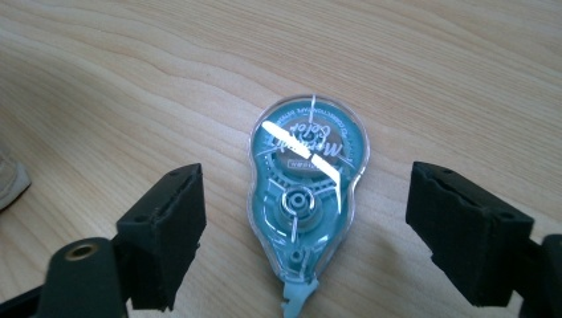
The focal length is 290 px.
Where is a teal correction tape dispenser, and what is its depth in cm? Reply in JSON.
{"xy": [309, 142], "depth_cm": 12.1}
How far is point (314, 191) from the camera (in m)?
0.113
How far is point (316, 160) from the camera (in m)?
0.117
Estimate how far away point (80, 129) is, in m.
0.151
